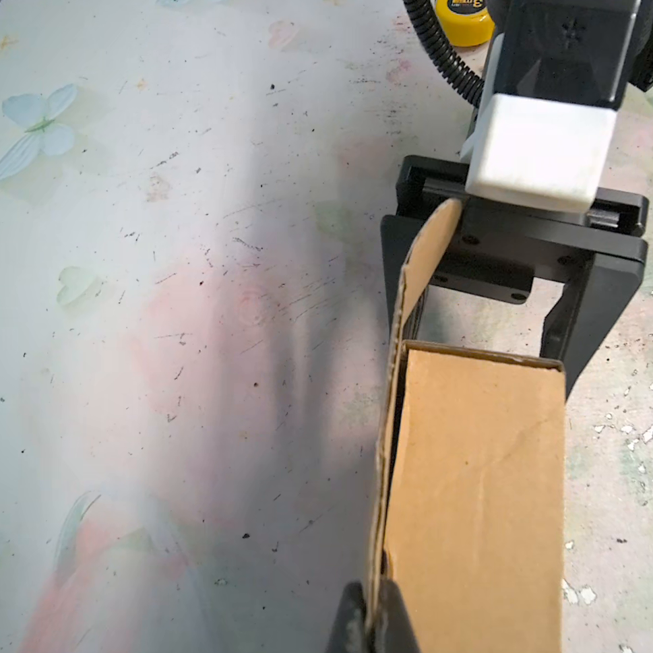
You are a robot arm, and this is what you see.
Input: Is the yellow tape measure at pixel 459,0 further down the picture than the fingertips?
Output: No.
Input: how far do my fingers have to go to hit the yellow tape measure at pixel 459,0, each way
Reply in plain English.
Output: Getting the fingertips onto the yellow tape measure at pixel 459,0 requires moving 8.6 cm to the right, 15.7 cm up and 41.2 cm forward.
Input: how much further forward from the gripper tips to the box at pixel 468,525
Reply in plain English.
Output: To be level with the box at pixel 468,525, the gripper must still advance 2.4 cm.
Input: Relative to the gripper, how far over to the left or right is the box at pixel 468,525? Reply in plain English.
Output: Relative to the jaws, the side-to-side position of the box at pixel 468,525 is 2.8 cm to the right.
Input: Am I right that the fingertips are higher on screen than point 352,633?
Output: Yes.
